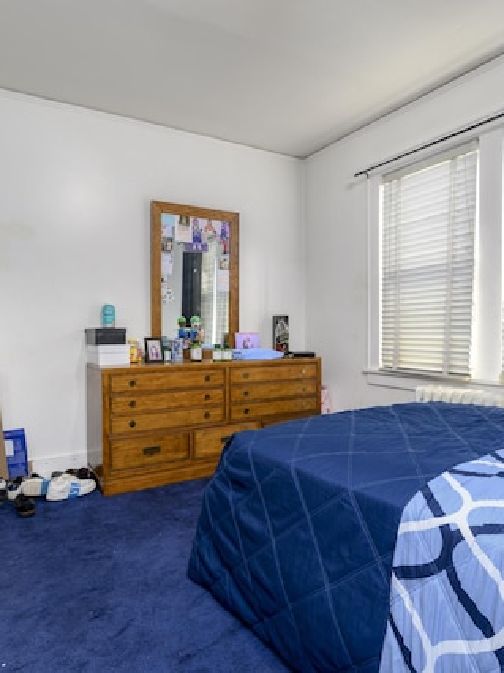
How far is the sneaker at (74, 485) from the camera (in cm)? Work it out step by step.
Opposite edges: (45, 493), (96, 482)
Physical span across the view ≈ 31.5 cm
Apparent span = √((96 - 45)² + (493 - 482)²) = 52 px
Focal length ≈ 460 px
Depth = focal length · physical span / apparent span = 460 · 31.5 / 52 = 278.7 cm
